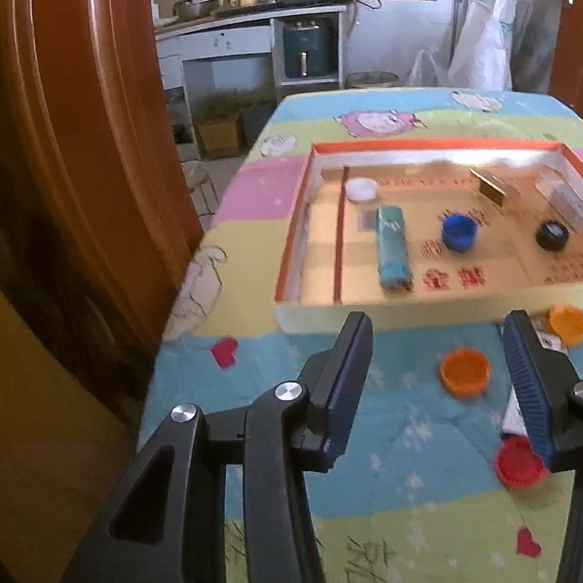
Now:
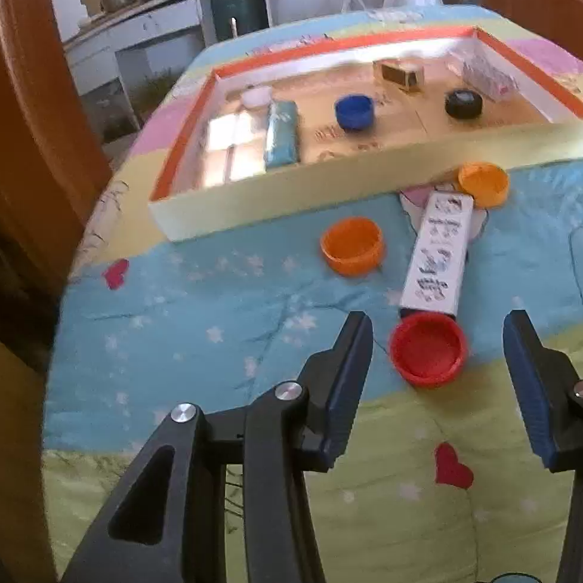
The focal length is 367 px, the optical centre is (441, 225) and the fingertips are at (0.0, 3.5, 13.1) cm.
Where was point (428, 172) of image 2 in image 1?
[524, 309]
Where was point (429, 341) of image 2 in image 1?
[522, 457]
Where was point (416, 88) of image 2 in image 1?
[510, 209]
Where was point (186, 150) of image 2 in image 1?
[294, 240]
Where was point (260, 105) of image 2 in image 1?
[364, 200]
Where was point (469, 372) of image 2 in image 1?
[547, 478]
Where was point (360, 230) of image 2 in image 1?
[472, 361]
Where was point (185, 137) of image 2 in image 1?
[293, 226]
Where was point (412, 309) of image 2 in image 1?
[512, 433]
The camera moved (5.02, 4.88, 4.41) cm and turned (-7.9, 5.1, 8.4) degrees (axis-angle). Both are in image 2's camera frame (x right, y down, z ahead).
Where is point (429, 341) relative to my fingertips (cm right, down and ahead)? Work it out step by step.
In image 1: (522, 457)
Lens distortion: too large to triangulate
Depth by eye: about 14.7 cm
Right of the camera: about -0.5 cm
Down from the camera: about 4.8 cm
Offset = (right, down, depth) - fingertips = (-0.5, 4.8, 14.7) - (0.0, 3.5, 13.1) = (-0.5, 1.3, 1.6) cm
Would closing now pinch that exact spot? maybe
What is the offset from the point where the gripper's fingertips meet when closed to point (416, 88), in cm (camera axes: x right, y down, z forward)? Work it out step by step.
In image 1: (510, 209)
Lens distortion: too large to triangulate
Depth by eye: about 30.3 cm
Right of the camera: about -2.2 cm
Down from the camera: about -12.0 cm
Offset = (right, down, depth) - fingertips = (-2.2, -12.0, 30.3) - (0.0, 3.5, 13.1) = (-2.2, -15.5, 17.2) cm
Would closing now pinch that exact spot? no
